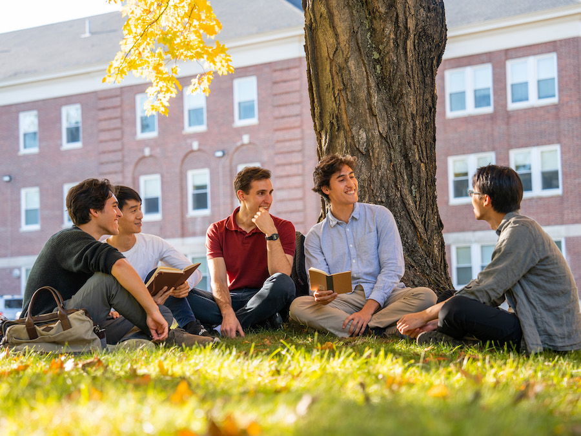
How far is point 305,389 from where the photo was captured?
2584mm

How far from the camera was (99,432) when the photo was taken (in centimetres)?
189

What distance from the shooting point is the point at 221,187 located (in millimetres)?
22953

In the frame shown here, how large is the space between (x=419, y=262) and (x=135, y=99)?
66.0ft

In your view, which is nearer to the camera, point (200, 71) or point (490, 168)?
point (490, 168)

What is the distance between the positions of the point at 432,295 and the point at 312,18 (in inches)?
115

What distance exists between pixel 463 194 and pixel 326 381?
18.6 m

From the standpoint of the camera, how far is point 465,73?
20.7 m

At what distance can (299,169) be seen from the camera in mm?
21797

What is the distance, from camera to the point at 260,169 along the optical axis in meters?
6.00

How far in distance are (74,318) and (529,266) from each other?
9.65 feet

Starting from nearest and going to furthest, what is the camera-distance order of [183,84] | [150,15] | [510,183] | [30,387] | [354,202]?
[30,387] < [510,183] < [354,202] < [150,15] < [183,84]

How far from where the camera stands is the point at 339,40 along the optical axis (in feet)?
20.4

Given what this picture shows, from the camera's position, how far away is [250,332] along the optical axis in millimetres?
5609

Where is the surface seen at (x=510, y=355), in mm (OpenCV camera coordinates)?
(1277, 798, 3826)

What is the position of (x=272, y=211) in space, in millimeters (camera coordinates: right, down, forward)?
(-606, -231, 22547)

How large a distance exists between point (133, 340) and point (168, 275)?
573 mm

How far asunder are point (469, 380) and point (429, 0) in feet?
14.6

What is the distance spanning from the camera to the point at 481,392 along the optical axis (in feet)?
8.23

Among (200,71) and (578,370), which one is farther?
(200,71)

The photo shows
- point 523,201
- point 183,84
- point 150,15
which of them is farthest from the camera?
point 183,84

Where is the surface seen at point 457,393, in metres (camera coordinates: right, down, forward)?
(0.63, 0.67, 2.50)
